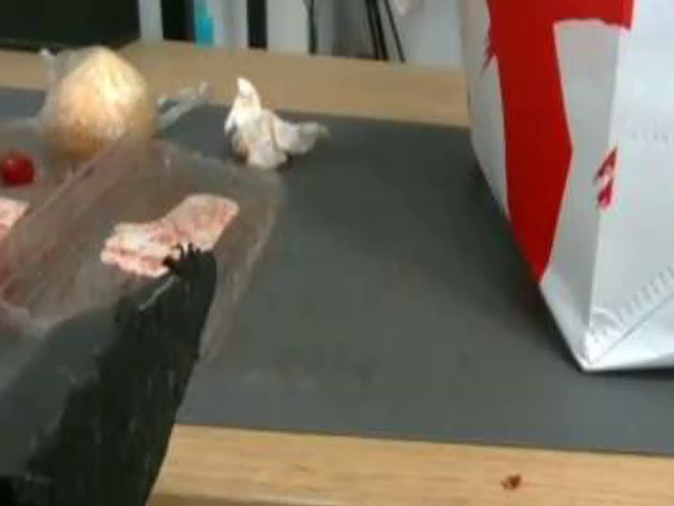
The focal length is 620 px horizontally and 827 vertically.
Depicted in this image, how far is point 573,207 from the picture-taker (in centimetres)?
29.9

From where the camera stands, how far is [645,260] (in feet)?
0.962

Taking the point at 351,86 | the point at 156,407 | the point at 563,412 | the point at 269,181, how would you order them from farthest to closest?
the point at 351,86 > the point at 269,181 > the point at 563,412 > the point at 156,407

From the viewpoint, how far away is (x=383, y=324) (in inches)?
13.65

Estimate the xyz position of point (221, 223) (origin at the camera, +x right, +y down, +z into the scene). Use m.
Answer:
(-0.072, -0.014, 0.411)

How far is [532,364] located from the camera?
0.317m

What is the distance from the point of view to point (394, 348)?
33.0 centimetres

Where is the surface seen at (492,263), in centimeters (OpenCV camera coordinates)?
(10.3, 0.4, 40.0)

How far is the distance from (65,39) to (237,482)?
640mm

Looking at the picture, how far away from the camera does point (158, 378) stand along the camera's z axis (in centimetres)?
10.7

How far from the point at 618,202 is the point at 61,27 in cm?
69.6

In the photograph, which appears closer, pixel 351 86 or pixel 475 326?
pixel 475 326

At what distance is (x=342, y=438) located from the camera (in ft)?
0.923

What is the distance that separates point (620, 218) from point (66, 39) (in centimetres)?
69.4

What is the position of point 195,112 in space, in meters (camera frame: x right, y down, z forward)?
(-0.135, -0.104, 0.630)

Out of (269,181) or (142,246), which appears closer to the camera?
(142,246)

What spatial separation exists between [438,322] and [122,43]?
634mm

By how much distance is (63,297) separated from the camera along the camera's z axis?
0.348m

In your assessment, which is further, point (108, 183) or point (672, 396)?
point (108, 183)

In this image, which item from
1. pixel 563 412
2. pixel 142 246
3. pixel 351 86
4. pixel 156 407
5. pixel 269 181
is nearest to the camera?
pixel 156 407

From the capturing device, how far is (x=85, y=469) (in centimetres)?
8.7

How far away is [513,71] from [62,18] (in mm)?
625

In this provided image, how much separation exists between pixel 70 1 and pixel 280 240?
1.593 feet
